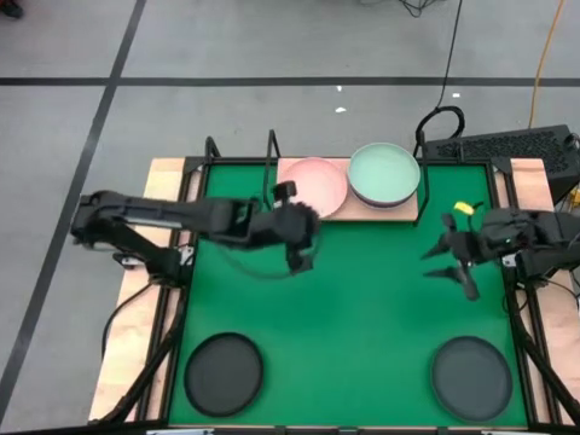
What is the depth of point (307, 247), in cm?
77.0
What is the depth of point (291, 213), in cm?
64.2
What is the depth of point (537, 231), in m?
0.709
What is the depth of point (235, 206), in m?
0.651
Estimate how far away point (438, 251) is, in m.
0.803
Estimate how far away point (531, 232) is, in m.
0.693
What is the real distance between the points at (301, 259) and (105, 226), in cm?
34.4
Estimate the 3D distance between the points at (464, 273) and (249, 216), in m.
0.429
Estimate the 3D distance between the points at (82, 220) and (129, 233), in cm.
11.3
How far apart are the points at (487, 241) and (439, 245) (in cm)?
9.5
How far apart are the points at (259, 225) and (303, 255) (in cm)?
14.4
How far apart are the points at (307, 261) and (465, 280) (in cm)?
30.5
